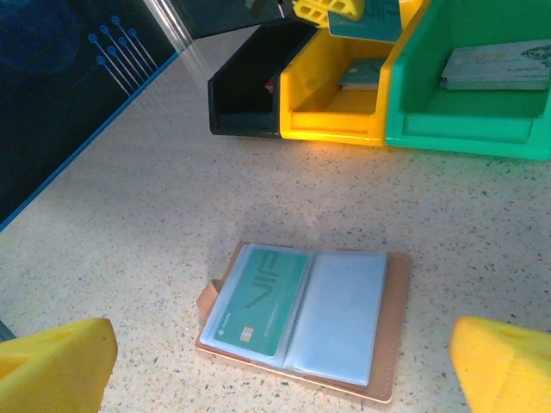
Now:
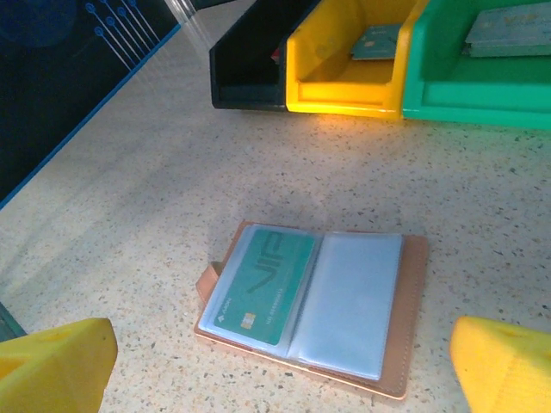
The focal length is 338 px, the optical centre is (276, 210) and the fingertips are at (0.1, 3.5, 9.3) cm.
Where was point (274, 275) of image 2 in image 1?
[270, 291]
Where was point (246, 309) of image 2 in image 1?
[245, 323]
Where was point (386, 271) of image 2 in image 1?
[373, 286]
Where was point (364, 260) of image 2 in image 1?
[353, 276]
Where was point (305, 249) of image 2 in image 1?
[298, 266]
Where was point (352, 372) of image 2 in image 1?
[343, 380]
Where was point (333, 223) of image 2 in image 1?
[324, 242]
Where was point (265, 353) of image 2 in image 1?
[263, 364]
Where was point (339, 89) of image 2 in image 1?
[328, 119]
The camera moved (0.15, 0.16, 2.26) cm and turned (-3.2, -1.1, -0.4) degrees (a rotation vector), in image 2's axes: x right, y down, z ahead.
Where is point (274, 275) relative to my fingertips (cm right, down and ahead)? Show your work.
Same point in image 1: (270, 291)
Lens distortion: small
Without the rotation = (270, 291) rotated by (3.2, 1.1, 0.4) degrees = (276, 271)
Disparity in y = 271 - 275 = -4 px, too small to triangulate
Depth by eye ~ 25.4 cm
Right of the camera = (x - centre x) * depth / focal length = (274 - 276) * 25.4 / 338 = -0.2 cm
Down from the camera = (y - centre y) * depth / focal length = (275 - 210) * 25.4 / 338 = 4.9 cm
From the fingertips = (right, down, depth) - fingertips = (-0.2, 4.9, 25.4) - (0.1, 3.5, 9.3) = (-0.3, 1.4, 16.1) cm
Between the fingers? no
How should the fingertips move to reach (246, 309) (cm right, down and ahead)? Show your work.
Same point in image 1: (245, 323)
Lens distortion: small
Without the rotation = (245, 323) rotated by (3.2, 1.1, 0.4) degrees = (251, 302)
Disparity in y = 302 - 309 = -7 px, too small to triangulate
Depth by eye ~ 24.4 cm
Right of the camera = (x - centre x) * depth / focal length = (246 - 276) * 24.4 / 338 = -2.2 cm
Down from the camera = (y - centre y) * depth / focal length = (309 - 210) * 24.4 / 338 = 7.1 cm
From the fingertips = (right, down, depth) - fingertips = (-2.2, 7.1, 24.4) - (0.1, 3.5, 9.3) = (-2.3, 3.6, 15.1) cm
Between the fingers? no
